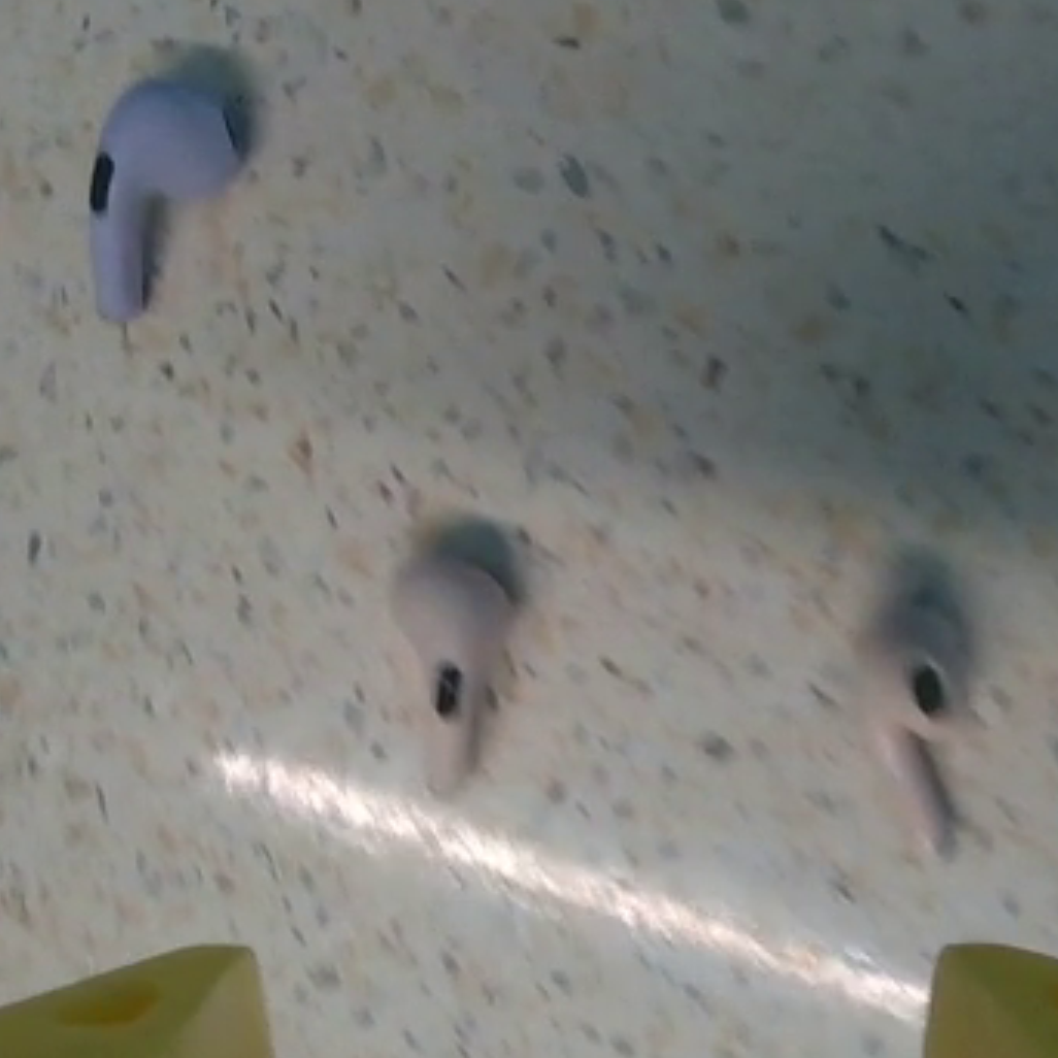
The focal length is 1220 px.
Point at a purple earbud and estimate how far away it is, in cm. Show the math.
Position in the image: (171, 143)
Opposite edges: (114, 321), (192, 86)
Apparent size = √((192 - 114)² + (321 - 86)²) = 248 px
Physical size ≈ 3.3 cm
Distance = focal length · physical size / apparent size = 1220 · 3.3 / 248 = 16.2 cm
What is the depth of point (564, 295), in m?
0.15
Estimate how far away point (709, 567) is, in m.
0.15
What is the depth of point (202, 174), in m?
0.16
